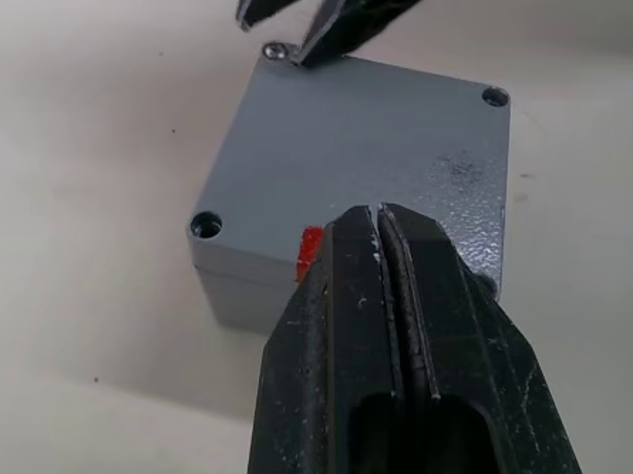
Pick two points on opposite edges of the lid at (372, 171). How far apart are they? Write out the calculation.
True span ≈ 7.4 cm
Edge pixels: (212, 168), (505, 175)
Span in pixels = √((505 − 212)² + (175 − 168)²) = 293 px
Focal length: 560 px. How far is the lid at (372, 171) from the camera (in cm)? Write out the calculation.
Depth = focal length × true span / span in pixels = 560 × 7.4 / 293 = 14.1 cm
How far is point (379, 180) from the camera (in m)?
0.140
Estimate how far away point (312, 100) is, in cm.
15.3
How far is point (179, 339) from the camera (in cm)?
17.0
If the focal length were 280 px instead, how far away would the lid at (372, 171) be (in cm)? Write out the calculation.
Depth = focal length × true span / span in pixels = 280 × 7.4 / 293 = 7.1 cm
